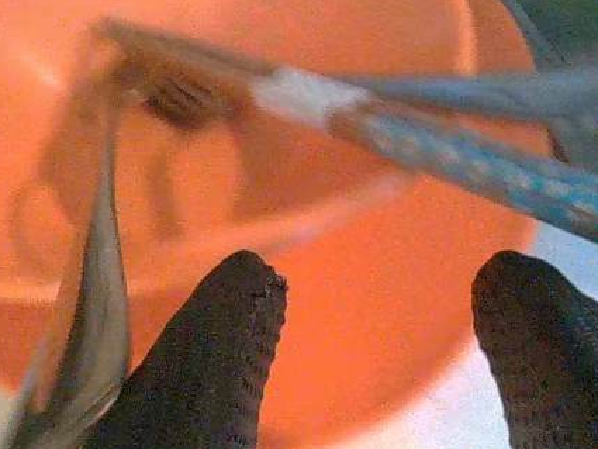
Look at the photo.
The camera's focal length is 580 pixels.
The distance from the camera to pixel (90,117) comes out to 21 centimeters.
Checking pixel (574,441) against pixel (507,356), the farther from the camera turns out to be pixel (507,356).
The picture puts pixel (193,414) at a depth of 6 centimeters.
